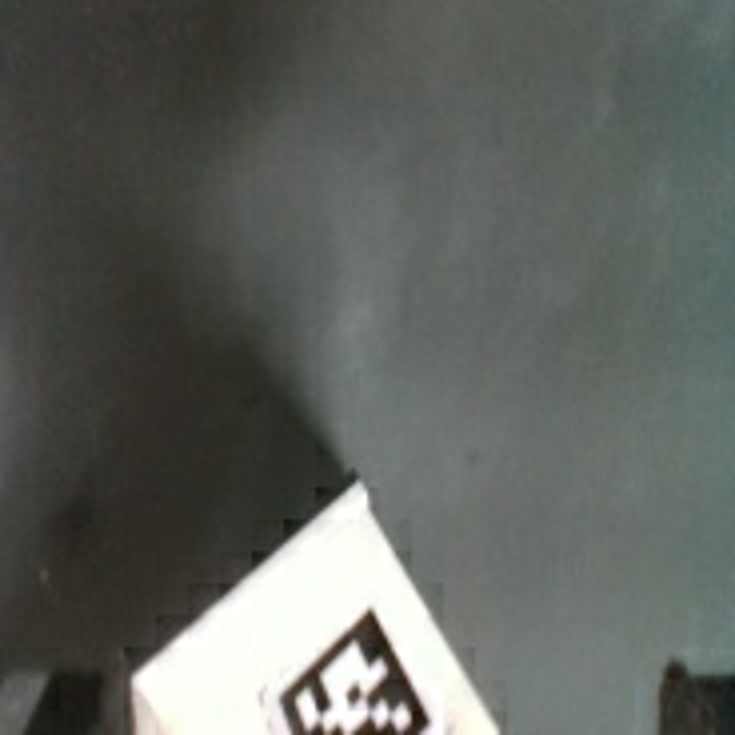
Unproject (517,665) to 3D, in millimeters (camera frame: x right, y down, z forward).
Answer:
(41, 46, 173)

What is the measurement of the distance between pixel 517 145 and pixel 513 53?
0.036 feet

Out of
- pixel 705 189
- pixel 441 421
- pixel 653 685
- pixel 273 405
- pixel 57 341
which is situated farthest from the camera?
pixel 653 685

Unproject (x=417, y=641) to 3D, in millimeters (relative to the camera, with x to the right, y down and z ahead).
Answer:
(9, 27, 111)

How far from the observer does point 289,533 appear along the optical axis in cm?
12.7

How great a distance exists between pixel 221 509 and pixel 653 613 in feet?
0.483

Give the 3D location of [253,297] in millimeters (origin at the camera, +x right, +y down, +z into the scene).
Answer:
(-20, -7, 112)

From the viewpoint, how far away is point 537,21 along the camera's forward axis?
0.131m

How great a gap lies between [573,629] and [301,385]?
103mm

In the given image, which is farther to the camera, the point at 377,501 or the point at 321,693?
the point at 377,501

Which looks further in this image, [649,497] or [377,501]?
[649,497]

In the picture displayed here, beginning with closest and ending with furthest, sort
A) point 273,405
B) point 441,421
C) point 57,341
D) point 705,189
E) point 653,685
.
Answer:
point 57,341 → point 273,405 → point 441,421 → point 705,189 → point 653,685

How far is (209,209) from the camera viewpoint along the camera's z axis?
0.105m

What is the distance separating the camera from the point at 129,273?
0.101m

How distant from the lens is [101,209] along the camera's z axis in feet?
0.319

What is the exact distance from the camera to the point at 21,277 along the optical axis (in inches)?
3.68

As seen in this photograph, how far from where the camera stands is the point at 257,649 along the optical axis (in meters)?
0.113

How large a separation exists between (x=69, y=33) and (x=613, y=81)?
113 millimetres

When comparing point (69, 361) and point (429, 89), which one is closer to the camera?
point (69, 361)

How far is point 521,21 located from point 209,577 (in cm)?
8.7

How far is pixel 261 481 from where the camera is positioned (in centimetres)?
12.1

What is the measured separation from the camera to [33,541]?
102mm

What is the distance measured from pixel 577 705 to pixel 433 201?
0.112 meters
